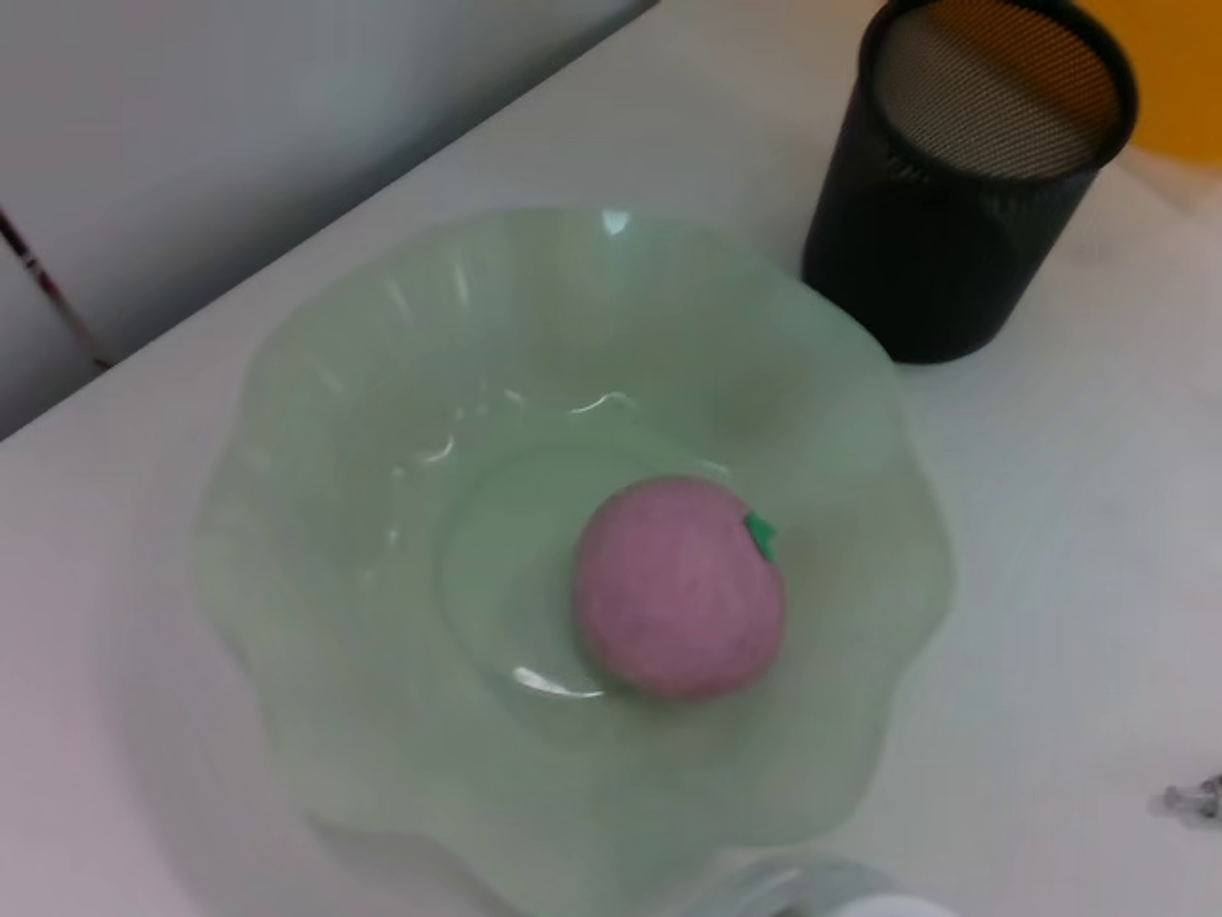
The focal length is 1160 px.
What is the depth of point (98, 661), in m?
0.37
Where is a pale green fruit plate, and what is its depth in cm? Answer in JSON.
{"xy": [443, 415], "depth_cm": 40.0}
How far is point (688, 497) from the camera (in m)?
0.34
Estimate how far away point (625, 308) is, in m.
0.40
